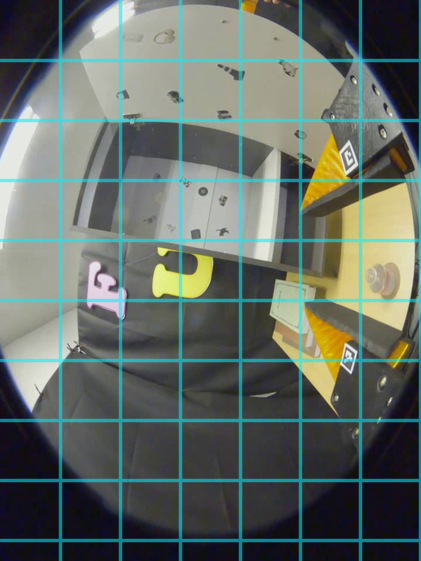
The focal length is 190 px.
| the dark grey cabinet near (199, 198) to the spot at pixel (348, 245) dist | 27.0 inches |
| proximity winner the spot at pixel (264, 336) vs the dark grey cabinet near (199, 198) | The dark grey cabinet near (199, 198) |
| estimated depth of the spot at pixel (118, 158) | 21.1 inches |
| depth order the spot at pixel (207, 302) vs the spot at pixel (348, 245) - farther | The spot at pixel (207, 302) |
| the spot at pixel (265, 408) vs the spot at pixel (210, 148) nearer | The spot at pixel (210, 148) |
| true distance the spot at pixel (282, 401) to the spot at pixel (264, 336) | 17.1 inches |
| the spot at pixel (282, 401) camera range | 32.7 inches |
